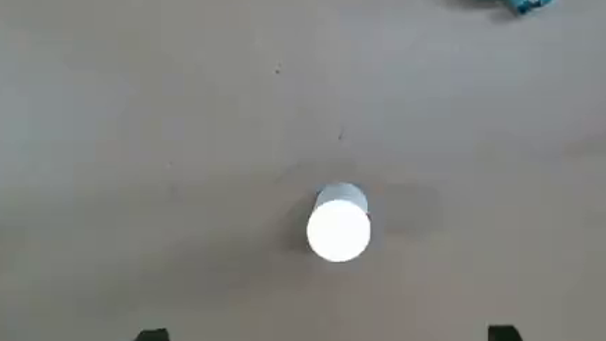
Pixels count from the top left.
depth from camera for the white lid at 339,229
about 48 centimeters
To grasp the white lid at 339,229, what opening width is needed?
about 6 centimeters
